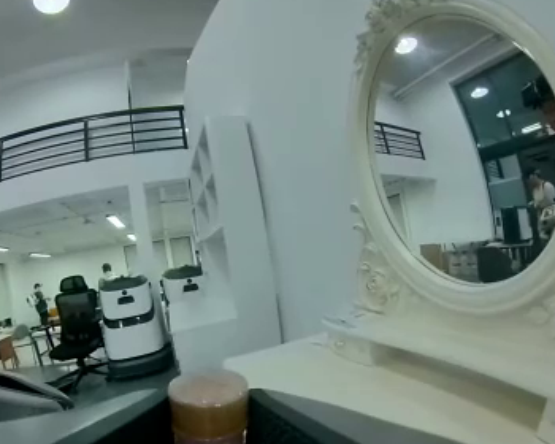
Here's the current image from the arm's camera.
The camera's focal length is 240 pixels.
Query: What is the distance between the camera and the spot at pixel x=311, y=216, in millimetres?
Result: 1199 mm
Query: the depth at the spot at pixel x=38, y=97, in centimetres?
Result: 341.0 cm
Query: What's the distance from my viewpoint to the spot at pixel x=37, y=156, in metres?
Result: 3.289 m
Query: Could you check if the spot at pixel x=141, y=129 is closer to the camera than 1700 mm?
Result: No
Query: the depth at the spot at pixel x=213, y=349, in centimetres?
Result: 153.5 cm
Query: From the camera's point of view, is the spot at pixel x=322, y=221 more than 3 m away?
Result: No
